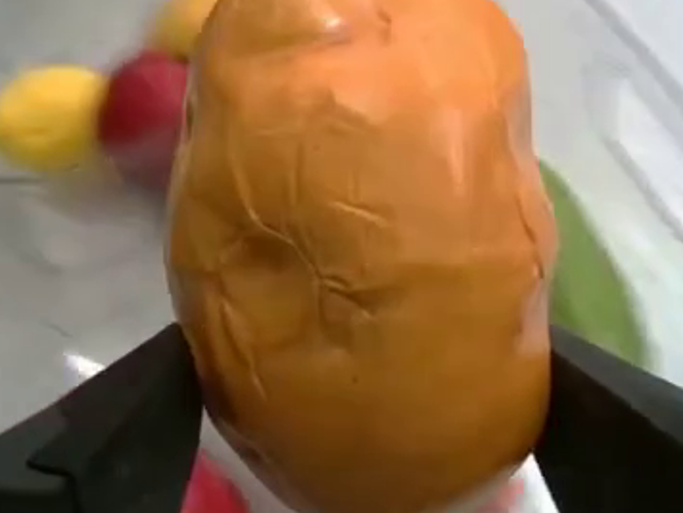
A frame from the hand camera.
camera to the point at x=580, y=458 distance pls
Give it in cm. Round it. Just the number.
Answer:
9
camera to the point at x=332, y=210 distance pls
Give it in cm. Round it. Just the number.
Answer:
8
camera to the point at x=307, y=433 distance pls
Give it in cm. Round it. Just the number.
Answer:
9
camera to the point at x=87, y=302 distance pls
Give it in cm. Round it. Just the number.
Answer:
29
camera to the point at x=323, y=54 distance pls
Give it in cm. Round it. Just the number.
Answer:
8
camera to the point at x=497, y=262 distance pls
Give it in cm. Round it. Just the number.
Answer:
8
